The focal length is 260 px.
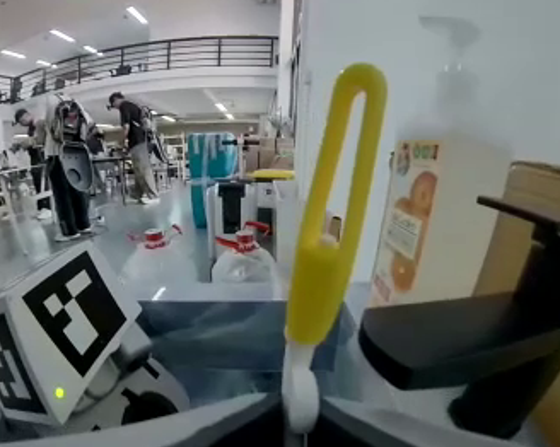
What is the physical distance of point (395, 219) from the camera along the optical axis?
0.240 meters

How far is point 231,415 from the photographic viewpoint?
0.237ft

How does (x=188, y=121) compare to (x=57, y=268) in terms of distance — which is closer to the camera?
(x=57, y=268)

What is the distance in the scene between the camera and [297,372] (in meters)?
0.087

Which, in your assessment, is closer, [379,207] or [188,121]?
[379,207]

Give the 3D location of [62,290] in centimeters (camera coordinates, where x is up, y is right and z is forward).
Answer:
(-2.9, -10.9, 10.3)

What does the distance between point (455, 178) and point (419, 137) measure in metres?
0.051

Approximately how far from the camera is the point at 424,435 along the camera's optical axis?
0.055 m

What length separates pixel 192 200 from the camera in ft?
8.252

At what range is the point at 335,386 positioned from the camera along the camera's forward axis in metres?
0.333

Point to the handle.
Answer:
[328,205]

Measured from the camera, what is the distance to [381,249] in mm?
265

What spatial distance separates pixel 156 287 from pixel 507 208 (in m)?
0.398

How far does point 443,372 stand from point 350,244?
0.061 metres

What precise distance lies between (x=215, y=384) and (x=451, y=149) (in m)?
0.402

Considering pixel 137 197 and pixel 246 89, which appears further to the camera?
pixel 246 89

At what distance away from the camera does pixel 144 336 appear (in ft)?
0.475

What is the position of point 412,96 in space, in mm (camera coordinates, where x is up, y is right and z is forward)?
(276, 272, 492)
